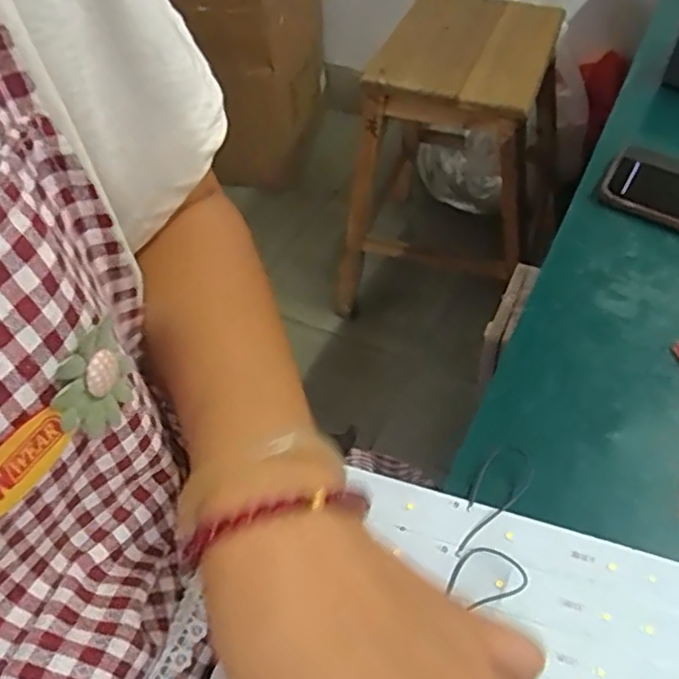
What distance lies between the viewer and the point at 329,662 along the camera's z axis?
189 mm

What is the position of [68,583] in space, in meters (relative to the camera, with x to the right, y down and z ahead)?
(-0.094, 0.086, 0.234)

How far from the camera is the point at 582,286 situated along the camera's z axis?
0.407m

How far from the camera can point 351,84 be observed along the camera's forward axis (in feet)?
6.000

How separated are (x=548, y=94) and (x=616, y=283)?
3.118ft

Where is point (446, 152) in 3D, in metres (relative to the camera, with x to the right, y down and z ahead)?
(0.243, -0.416, 1.443)

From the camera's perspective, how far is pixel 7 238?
18.4 cm

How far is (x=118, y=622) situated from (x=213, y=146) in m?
0.191

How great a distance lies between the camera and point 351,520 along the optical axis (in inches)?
8.57

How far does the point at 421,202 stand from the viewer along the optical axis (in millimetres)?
1579

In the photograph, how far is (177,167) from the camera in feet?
0.943

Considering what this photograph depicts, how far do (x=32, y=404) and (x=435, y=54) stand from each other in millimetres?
1080

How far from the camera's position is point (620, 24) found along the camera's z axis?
1.316m

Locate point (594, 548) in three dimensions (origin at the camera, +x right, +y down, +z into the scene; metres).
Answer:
(0.119, 0.098, 0.290)

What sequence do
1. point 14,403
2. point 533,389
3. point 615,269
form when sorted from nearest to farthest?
point 14,403 < point 533,389 < point 615,269

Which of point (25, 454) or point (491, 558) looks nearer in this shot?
point (25, 454)

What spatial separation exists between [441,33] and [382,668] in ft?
3.838

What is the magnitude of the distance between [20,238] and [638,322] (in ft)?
1.093

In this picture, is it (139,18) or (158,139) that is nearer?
(139,18)

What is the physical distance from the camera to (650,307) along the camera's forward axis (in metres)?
0.391

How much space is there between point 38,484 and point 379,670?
0.117m

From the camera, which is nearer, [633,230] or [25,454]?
[25,454]

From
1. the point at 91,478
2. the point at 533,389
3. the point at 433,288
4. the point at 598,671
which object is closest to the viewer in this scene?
the point at 91,478
